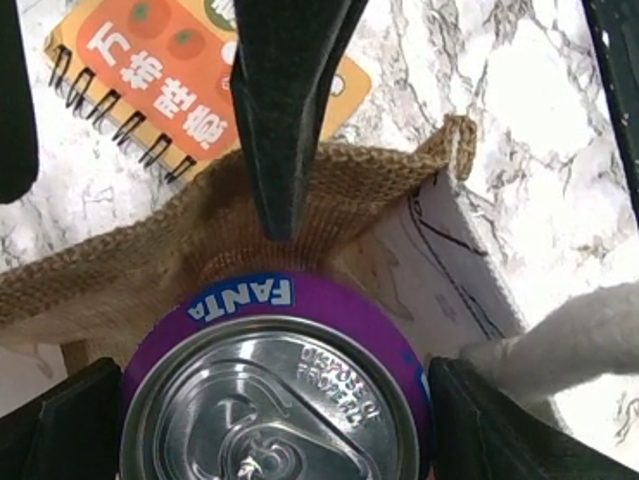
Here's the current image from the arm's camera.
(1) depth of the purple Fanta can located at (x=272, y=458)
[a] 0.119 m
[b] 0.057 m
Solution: [a] 0.119 m
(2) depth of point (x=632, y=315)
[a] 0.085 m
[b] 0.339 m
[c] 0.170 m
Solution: [a] 0.085 m
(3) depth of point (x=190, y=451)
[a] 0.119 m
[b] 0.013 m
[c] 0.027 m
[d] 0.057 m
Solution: [a] 0.119 m
